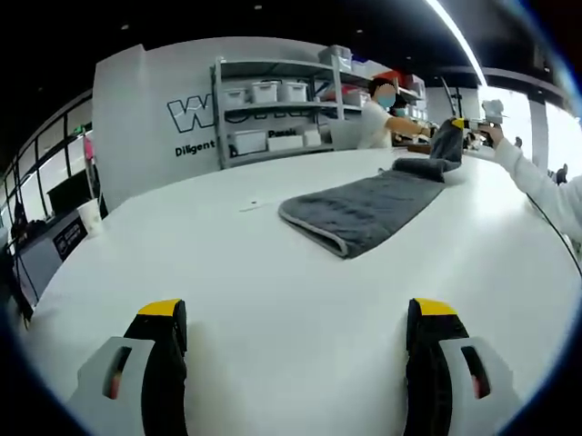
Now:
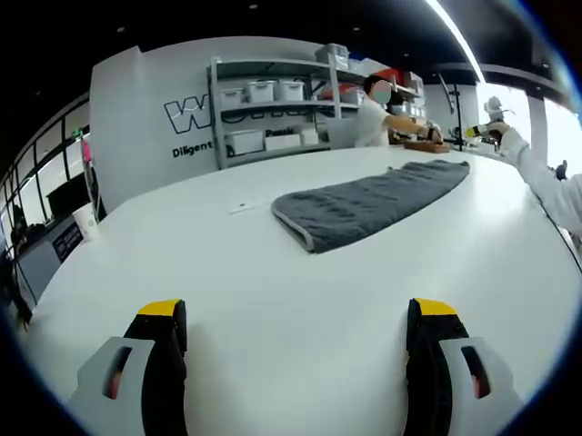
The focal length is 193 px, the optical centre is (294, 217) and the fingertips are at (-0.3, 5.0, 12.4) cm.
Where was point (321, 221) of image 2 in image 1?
[345, 225]
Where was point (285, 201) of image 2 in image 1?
[297, 204]
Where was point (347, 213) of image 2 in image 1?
[366, 215]
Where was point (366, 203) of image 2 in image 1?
[378, 205]
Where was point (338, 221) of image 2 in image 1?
[361, 223]
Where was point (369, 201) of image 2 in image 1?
[379, 202]
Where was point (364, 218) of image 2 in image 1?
[384, 219]
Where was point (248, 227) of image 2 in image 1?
[254, 227]
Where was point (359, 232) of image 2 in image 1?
[384, 233]
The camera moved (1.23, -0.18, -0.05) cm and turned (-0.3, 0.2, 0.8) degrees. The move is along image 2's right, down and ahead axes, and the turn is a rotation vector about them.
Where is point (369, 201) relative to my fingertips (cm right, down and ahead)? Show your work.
In image 1: (379, 202)
Lens distortion: small
Corrected for the turn = (379, 202) rotated by (0.3, -0.2, -0.8) degrees = (378, 200)
Parallax in x = 378 − 369 = 9 px, too small to triangulate
Depth ≈ 27.1 cm
Right of the camera ≈ 11.1 cm
Down from the camera ≈ -2.5 cm
Offset = (right, down, depth) − fingertips = (11.1, -2.5, 27.1) − (-0.3, 5.0, 12.4) = (11.4, -7.5, 14.7) cm
Between the fingers? no
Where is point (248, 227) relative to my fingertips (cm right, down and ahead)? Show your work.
In image 1: (254, 227)
Lens distortion: small
Corrected for the turn = (254, 227) rotated by (0.3, -0.2, -0.8) degrees = (253, 227)
Parallax in x = 253 − 248 = 5 px, too small to triangulate
Depth ≈ 25.7 cm
Right of the camera ≈ -6.3 cm
Down from the camera ≈ 1.3 cm
Offset = (right, down, depth) − fingertips = (-6.3, 1.3, 25.7) − (-0.3, 5.0, 12.4) = (-6.0, -3.7, 13.3) cm
Between the fingers? no
